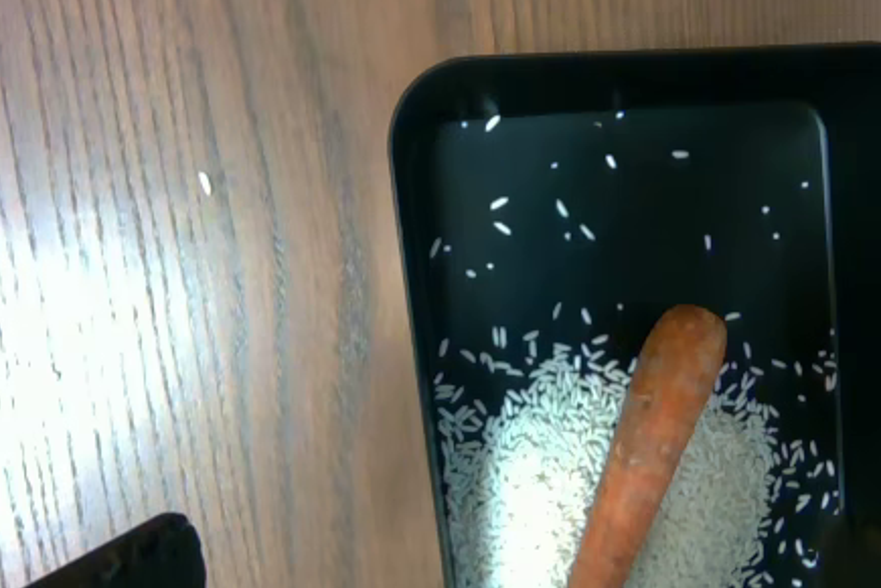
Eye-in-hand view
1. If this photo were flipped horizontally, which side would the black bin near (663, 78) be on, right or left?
left
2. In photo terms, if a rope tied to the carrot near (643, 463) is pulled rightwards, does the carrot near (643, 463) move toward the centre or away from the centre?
away from the centre
